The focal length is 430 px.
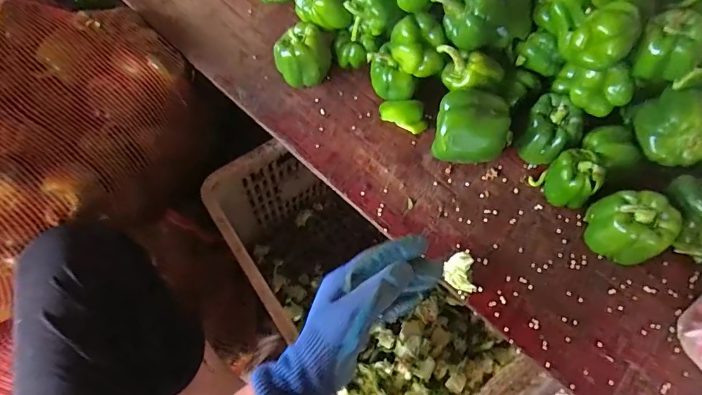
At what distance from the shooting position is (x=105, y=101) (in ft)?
1.932

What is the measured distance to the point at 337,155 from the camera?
587mm

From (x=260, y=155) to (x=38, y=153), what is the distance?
0.914ft

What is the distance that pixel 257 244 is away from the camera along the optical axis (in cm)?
85.7

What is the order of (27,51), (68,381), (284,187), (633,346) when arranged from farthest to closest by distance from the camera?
(284,187)
(27,51)
(633,346)
(68,381)

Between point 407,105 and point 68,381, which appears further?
point 407,105

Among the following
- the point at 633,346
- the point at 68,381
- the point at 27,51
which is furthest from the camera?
the point at 27,51

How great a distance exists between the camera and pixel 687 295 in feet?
1.629

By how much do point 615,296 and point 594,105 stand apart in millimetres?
229

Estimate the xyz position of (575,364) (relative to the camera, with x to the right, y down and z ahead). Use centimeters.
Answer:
(24.6, 18.3, 46.8)

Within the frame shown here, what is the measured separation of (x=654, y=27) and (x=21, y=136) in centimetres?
74.0

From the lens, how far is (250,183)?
703mm

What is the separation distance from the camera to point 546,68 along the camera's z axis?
562 millimetres

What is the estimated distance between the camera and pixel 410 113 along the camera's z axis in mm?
603

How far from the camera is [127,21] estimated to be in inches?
25.30

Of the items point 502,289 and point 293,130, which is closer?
point 502,289

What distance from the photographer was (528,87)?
1.844 feet

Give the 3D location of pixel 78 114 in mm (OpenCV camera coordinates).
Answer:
(-363, -110, 569)

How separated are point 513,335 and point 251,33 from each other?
1.887ft

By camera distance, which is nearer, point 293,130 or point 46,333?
point 46,333

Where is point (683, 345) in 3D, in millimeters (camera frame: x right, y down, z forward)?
(367, 163, 471)

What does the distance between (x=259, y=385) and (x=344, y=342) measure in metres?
0.072

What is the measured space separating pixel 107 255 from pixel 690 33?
2.187 feet
